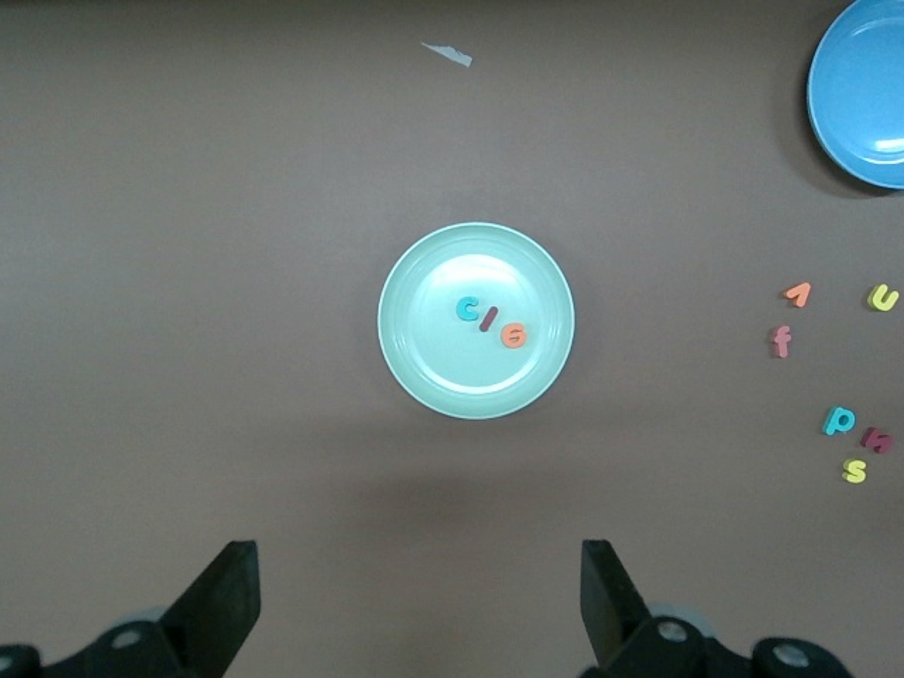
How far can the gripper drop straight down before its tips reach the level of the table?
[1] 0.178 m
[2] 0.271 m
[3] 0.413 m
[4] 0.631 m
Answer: 3
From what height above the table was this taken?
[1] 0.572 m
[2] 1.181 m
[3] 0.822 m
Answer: 1
